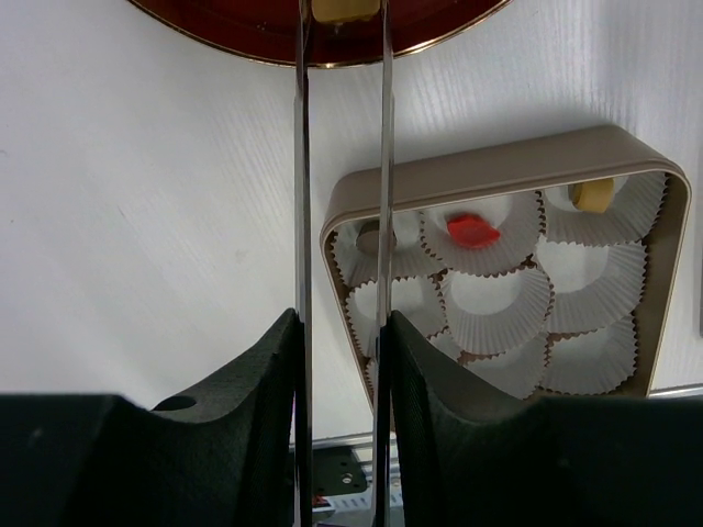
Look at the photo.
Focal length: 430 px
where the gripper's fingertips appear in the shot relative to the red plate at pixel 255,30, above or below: Below
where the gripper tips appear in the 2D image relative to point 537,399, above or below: Above
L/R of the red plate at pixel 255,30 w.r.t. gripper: Left
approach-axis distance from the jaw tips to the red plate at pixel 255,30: 6 in
